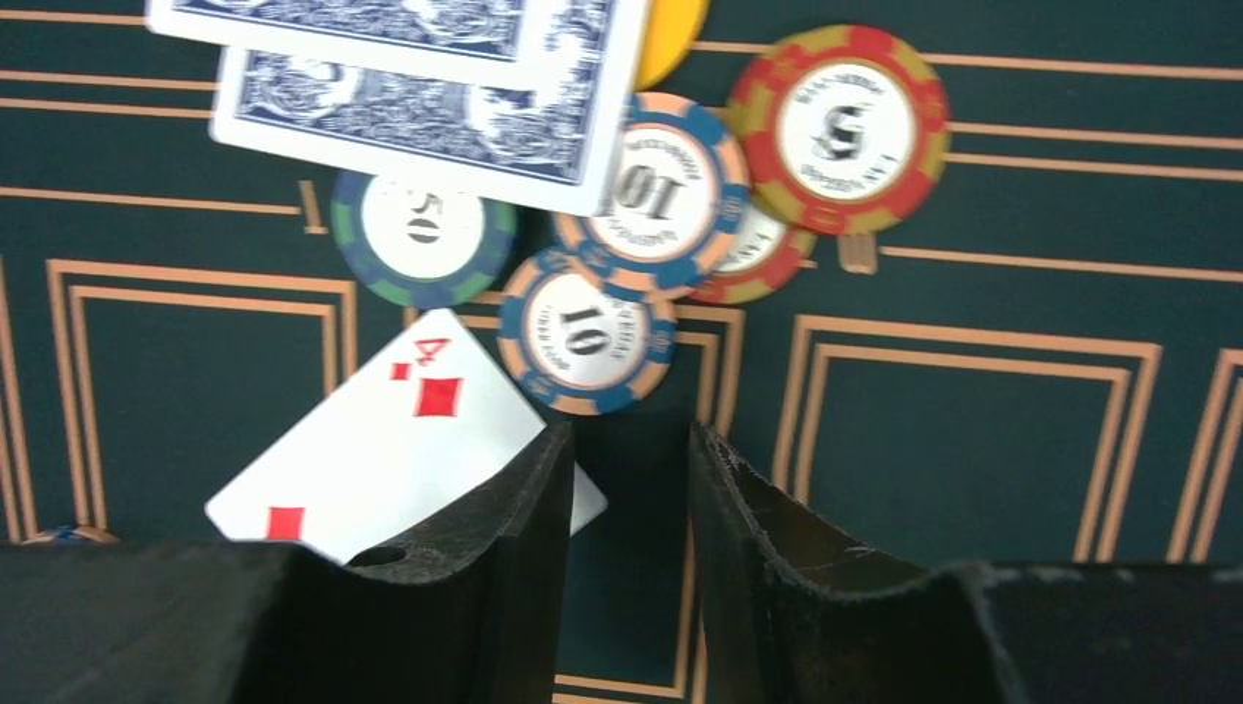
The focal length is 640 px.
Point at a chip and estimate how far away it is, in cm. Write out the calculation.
Location: (584, 341)
Edges: (503, 301), (660, 379)
Size in pixels = √((660 − 503)² + (379 − 301)²) = 175 px
Actual size ≈ 4.0 cm
Distance from the camera = focal length × actual size / size in pixels = 640 × 4.0 / 175 = 14.6 cm
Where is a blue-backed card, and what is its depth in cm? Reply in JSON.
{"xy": [515, 145], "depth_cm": 12.9}
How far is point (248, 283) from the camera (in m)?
0.152
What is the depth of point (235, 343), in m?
0.156
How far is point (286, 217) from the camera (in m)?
0.148
